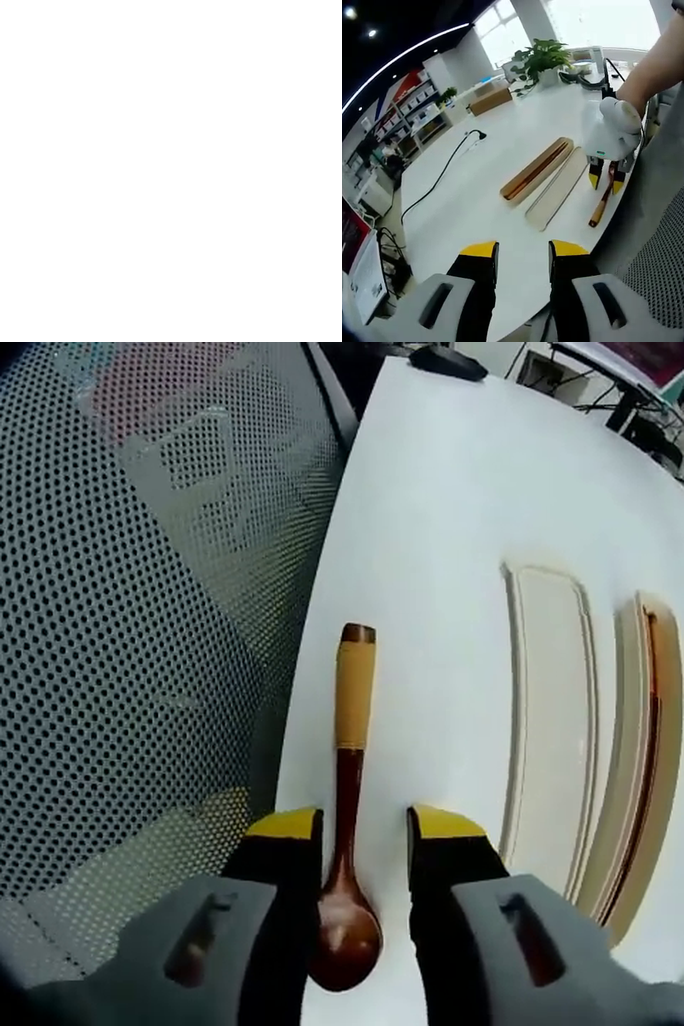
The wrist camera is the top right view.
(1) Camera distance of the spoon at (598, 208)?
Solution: 24.4 cm or so.
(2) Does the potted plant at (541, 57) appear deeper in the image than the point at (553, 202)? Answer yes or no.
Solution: Yes
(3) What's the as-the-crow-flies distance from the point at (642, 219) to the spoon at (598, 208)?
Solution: Estimated: 9.3 cm.
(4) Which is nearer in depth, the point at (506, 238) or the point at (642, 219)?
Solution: The point at (642, 219) is closer to the camera.
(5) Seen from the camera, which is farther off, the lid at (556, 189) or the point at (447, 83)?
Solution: Farther: the point at (447, 83)
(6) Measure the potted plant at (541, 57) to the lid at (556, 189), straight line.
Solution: Looks like 88.6 cm.
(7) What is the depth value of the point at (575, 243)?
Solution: I'd say 22.6 cm.
